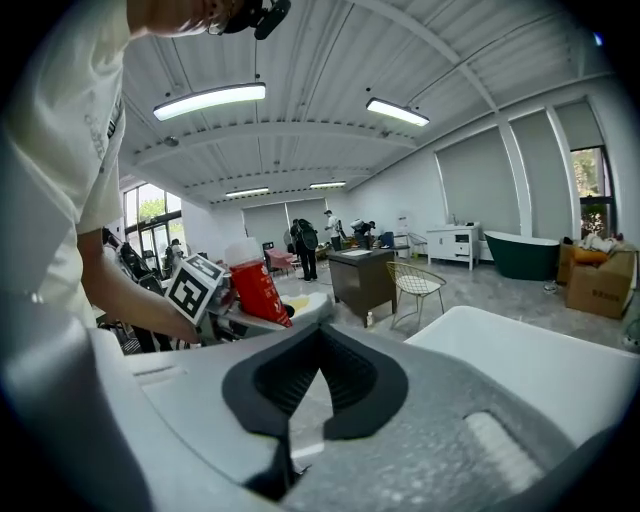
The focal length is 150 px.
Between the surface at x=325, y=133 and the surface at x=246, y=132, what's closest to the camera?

surface at x=246, y=132

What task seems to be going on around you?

A person seems to be handling items beside your gripper while others stand further back in the room.

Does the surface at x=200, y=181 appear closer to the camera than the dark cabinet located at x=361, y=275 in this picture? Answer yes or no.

No.

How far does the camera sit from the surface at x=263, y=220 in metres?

4.84

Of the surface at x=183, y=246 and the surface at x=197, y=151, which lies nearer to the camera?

surface at x=197, y=151

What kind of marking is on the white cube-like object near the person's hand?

A black-and-white square marker pattern

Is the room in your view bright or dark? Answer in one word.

Bright

